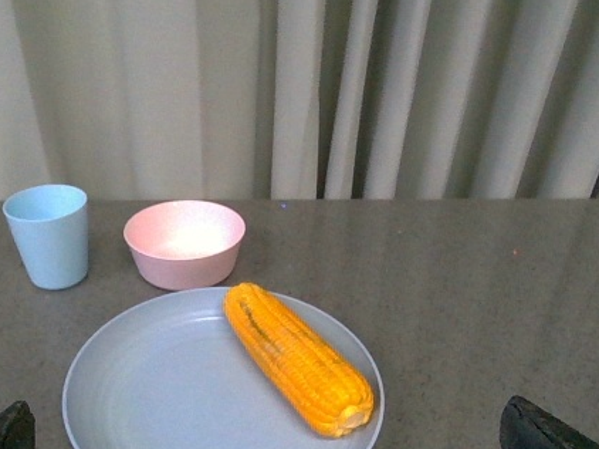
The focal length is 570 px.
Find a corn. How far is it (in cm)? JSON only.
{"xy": [330, 394], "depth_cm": 37.1}
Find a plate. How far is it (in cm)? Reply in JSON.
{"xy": [176, 419], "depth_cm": 40.4}
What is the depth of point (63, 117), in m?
0.687
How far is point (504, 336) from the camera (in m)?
0.493
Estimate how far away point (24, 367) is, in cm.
46.1
